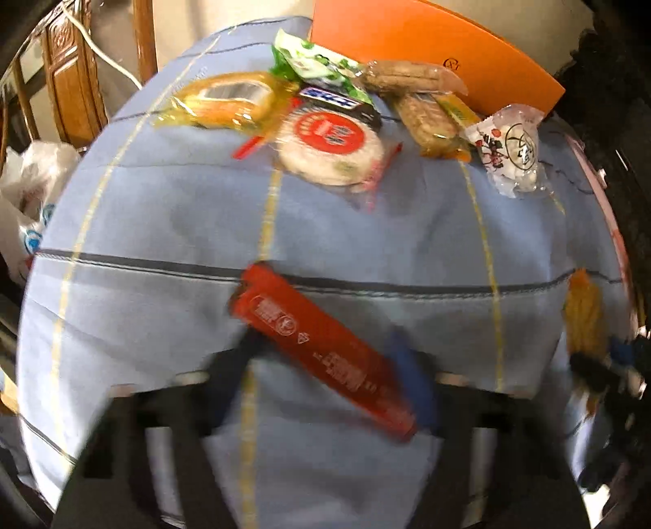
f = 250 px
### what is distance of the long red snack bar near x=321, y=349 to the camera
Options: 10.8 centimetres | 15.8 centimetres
10.8 centimetres

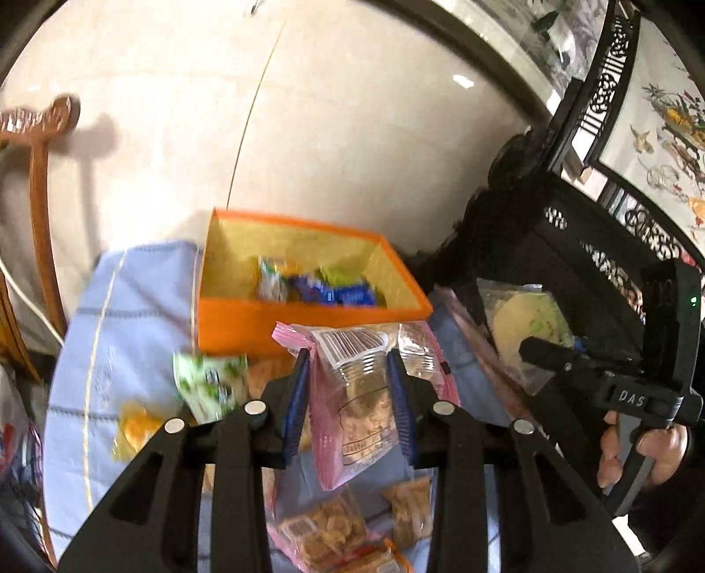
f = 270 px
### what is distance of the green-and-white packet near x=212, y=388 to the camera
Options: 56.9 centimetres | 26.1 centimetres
26.1 centimetres

